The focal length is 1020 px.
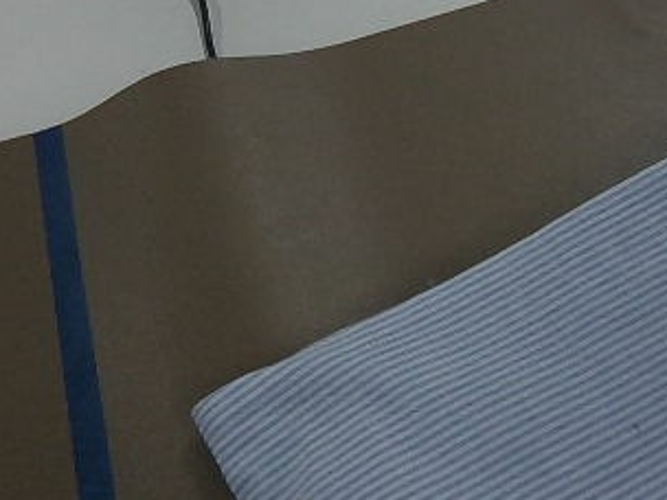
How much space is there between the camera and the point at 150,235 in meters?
0.32

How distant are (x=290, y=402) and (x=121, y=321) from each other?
6.5 cm

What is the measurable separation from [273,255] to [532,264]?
0.08 metres

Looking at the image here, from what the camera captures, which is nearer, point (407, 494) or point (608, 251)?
point (407, 494)

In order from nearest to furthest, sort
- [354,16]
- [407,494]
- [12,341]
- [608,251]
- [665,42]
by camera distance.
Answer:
[407,494]
[608,251]
[12,341]
[665,42]
[354,16]

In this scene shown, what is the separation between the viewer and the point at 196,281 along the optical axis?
0.31m

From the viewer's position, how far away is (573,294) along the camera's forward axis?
280 millimetres

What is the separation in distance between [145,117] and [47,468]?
0.386 feet

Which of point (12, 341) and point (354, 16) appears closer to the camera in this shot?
point (12, 341)

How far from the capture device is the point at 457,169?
320mm

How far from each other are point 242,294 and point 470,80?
105mm

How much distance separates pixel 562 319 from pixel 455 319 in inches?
1.16

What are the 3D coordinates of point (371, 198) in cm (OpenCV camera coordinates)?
(1.2, -1.6, 31.9)

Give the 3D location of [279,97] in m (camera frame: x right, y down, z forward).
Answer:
(-0.018, -0.051, 0.341)

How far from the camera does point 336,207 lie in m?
0.32

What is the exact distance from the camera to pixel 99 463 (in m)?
0.29

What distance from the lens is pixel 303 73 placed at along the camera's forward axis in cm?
34.6

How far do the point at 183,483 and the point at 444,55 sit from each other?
0.16 m

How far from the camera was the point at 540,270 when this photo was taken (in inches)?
11.14

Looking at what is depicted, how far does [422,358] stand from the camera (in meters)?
0.27

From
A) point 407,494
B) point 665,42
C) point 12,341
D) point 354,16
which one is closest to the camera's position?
point 407,494

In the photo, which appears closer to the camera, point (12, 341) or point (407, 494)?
point (407, 494)

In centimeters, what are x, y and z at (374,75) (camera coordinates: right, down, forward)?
(1.4, -5.9, 34.3)
